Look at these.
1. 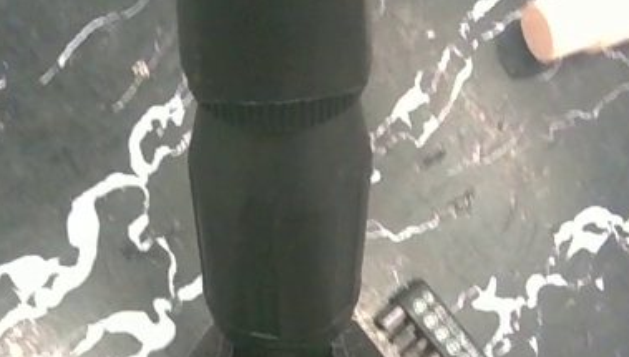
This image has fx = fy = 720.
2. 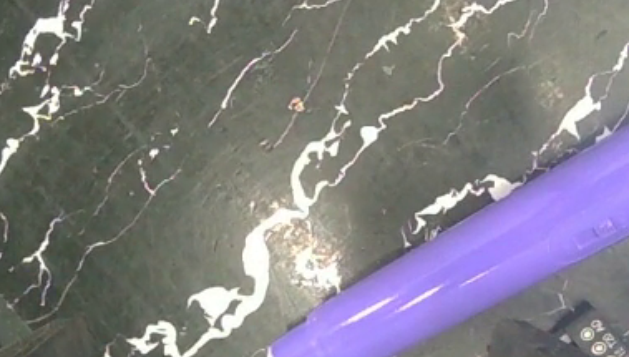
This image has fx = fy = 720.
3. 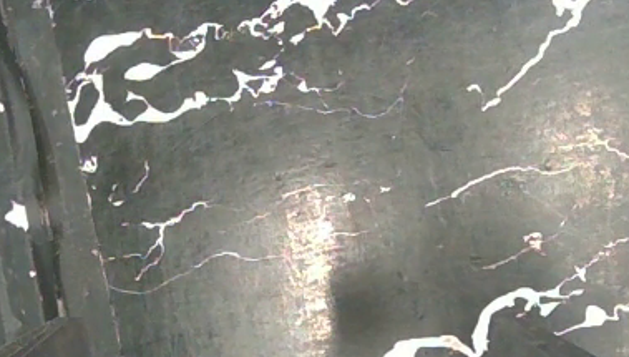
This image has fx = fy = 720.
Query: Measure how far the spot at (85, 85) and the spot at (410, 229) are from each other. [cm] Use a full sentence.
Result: Taking depth into account, the spot at (85, 85) and the spot at (410, 229) are 14.3 cm apart.
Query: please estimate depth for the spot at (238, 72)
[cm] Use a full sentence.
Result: From where the picture was taken, the spot at (238, 72) is about 27.7 cm away.
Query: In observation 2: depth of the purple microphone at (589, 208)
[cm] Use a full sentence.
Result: The distance between the lens and the purple microphone at (589, 208) is 24.3 cm.
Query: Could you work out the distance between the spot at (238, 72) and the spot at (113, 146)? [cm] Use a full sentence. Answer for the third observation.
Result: The distance from the spot at (238, 72) to the spot at (113, 146) is 5.9 cm.
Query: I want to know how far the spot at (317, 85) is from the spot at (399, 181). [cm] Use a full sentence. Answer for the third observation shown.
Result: The distance from the spot at (317, 85) to the spot at (399, 181) is 4.7 cm.
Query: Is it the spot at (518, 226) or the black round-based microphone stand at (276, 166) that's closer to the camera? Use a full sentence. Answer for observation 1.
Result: Of the spot at (518, 226) and the black round-based microphone stand at (276, 166), the shallower in depth is the black round-based microphone stand at (276, 166).
